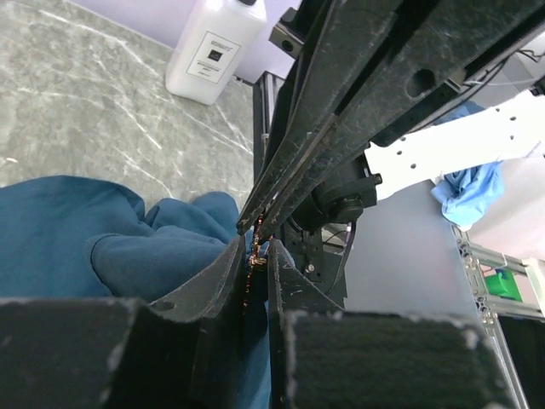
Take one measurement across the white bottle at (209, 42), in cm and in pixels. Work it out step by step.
Physical size ≈ 8.0 cm
Endpoints: (183, 31), (242, 57)
Size in the image = √((242 − 183)² + (57 − 31)²) = 64 px
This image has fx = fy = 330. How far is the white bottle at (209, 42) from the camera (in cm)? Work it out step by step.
Depth = focal length × physical size / size in the image = 330 × 8.0 / 64 = 41.2 cm
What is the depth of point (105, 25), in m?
0.462
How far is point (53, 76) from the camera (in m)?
0.388
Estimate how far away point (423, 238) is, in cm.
68.3
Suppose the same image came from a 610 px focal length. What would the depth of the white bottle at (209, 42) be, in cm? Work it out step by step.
Depth = focal length × physical size / size in the image = 610 × 8.0 / 64 = 76.2 cm
